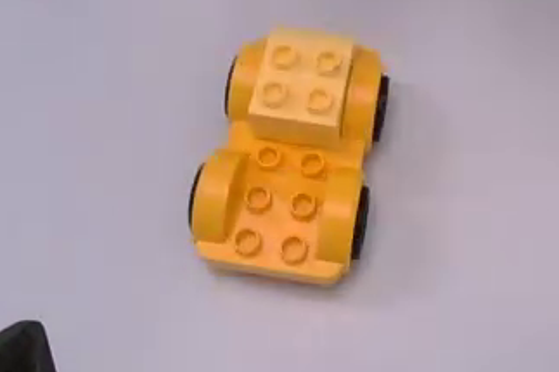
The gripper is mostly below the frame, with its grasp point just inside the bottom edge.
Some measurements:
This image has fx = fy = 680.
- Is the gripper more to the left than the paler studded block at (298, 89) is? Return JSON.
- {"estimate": false}
